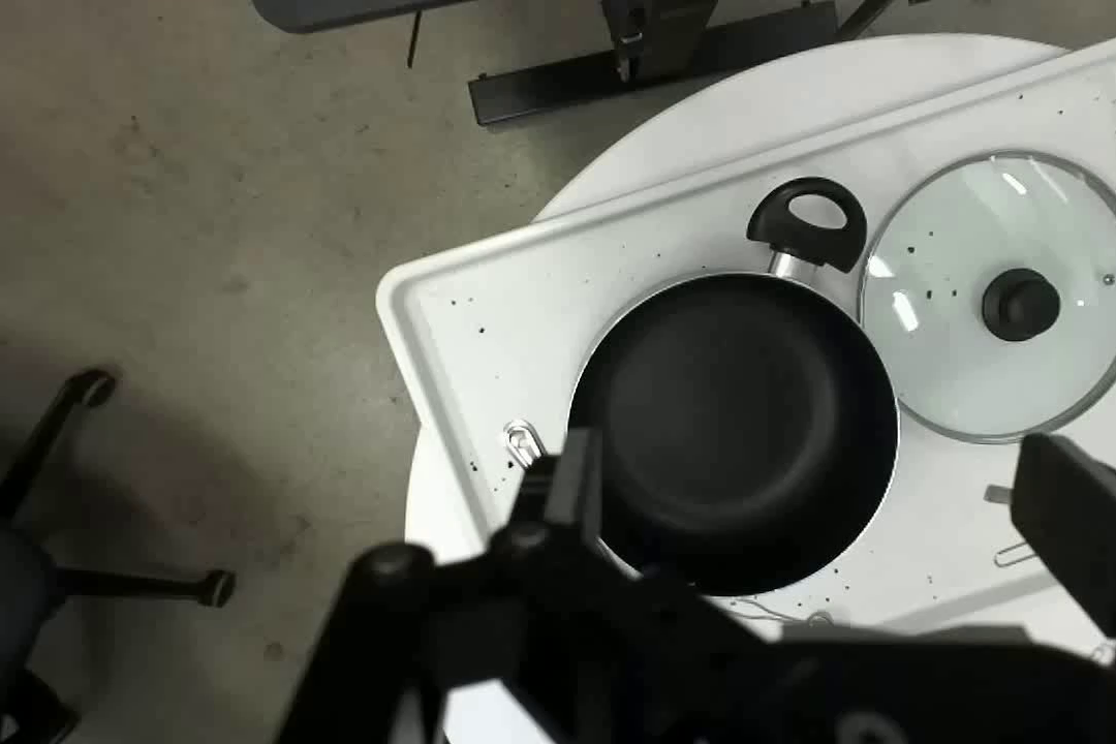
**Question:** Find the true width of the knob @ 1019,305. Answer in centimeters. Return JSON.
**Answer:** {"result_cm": 5.9}

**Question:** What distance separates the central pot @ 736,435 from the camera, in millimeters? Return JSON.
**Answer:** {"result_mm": 666}

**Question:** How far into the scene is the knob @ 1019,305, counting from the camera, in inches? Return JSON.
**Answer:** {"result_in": 24.8}

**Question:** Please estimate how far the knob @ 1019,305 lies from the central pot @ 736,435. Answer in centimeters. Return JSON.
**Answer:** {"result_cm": 26.0}

